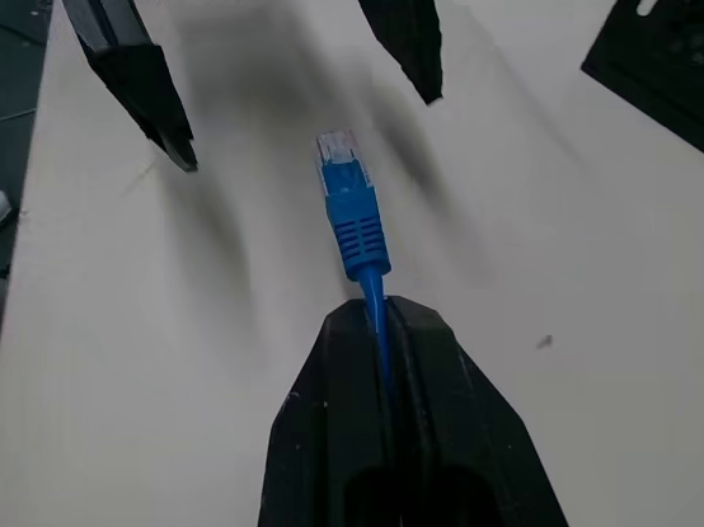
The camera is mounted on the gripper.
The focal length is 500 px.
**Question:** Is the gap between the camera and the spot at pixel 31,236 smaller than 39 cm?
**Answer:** Yes.

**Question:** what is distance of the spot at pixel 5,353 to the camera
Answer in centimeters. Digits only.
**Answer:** 14.6

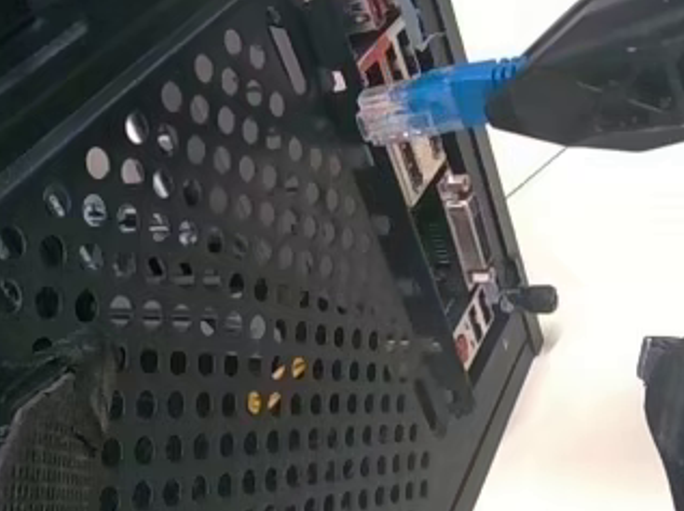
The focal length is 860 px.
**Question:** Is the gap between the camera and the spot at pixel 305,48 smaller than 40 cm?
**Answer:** Yes.

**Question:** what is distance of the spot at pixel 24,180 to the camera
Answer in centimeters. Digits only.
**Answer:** 11.4

